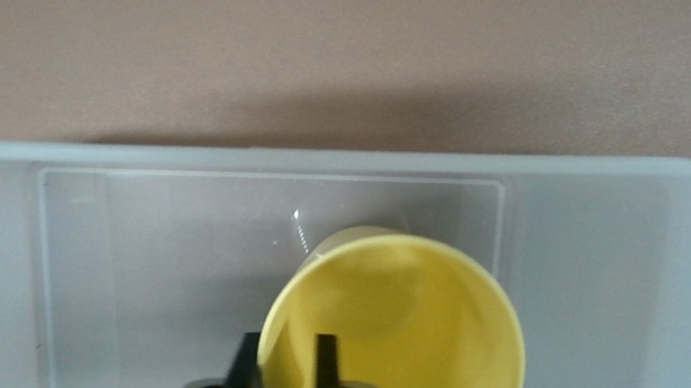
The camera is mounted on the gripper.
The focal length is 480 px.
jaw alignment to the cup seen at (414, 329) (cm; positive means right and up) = (+5.1, +0.3)
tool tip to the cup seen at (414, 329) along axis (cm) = 3.9
